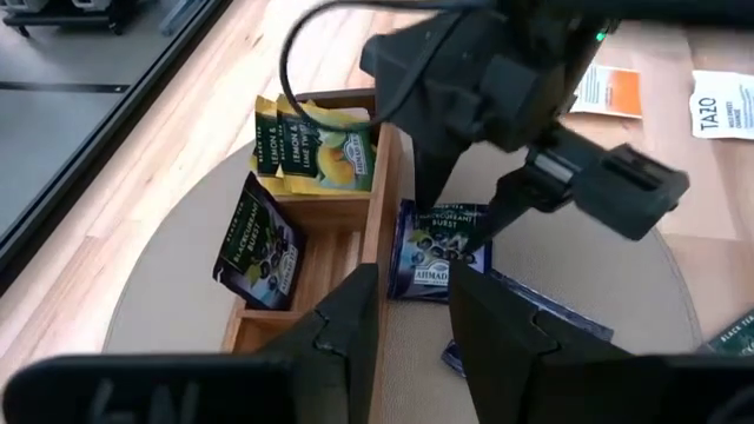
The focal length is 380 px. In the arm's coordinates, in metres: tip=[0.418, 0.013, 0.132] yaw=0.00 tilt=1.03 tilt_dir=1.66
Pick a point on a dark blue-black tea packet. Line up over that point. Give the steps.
Dark blue-black tea packet: pixel (432, 233)
Going straight down, the gripper lands at: (435, 396)
Error right in the picture ≈ 0.008 m
Error up in the picture ≈ 0.100 m
Picture right, in the arm's axes = (cos(yaw), sin(yaw)) = (cos(0.00), sin(0.00)) = (1.000, 0.000)
Picture up, in the arm's axes = (-sin(yaw), cos(yaw)) = (0.000, 1.000)
Move = error right · picture right + error up · picture up = 0.008 · (1.000, 0.000) + 0.100 · (0.000, 1.000) = (0.008, 0.100) m
Goal = tip + move = (0.418, 0.013) + (0.008, 0.100) = (0.426, 0.113) m
Distance to move = √(0.008² + 0.100²) = 0.100 m
Already lined up (within 0.02 m)? 0.100 ≥ 0.02, so no
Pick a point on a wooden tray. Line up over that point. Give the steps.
Wooden tray: pixel (346, 223)
Going straight down, the gripper lands at: (435, 396)
Error right in the picture ≈ -0.050 m
Error up in the picture ≈ 0.109 m
Picture right, in the arm's axes = (cos(yaw), sin(yaw)) = (cos(0.00), sin(0.00)) = (1.000, 0.000)
Picture up, in the arm's axes = (-sin(yaw), cos(yaw)) = (0.000, 1.000)
Move = error right · picture right + error up · picture up = -0.050 · (1.000, 0.000) + 0.109 · (0.000, 1.000) = (-0.050, 0.109) m
Goal = tip + move = (0.418, 0.013) + (-0.050, 0.109) = (0.368, 0.122) m
Distance to move = √((-0.050)² + 0.109²) = 0.120 m
Already lined up (within 0.02 m)? 0.120 ≥ 0.02, so no
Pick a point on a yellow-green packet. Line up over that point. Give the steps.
Yellow-green packet: pixel (325, 158)
Going straight down, the gripper lands at: (435, 396)
Error right in the picture ≈ -0.056 m
Error up in the picture ≈ 0.132 m
Picture right, in the arm's axes = (cos(yaw), sin(yaw)) = (cos(0.00), sin(0.00)) = (1.000, 0.000)
Picture up, in the arm's axes = (-sin(yaw), cos(yaw)) = (0.000, 1.000)
Move = error right · picture right + error up · picture up = -0.056 · (1.000, 0.000) + 0.132 · (0.000, 1.000) = (-0.056, 0.132) m
Goal = tip + move = (0.418, 0.013) + (-0.056, 0.132) = (0.362, 0.145) m
Distance to move = √((-0.056)² + 0.132²) = 0.143 m
Already lined up (within 0.02 m)? 0.143 ≥ 0.02, so no
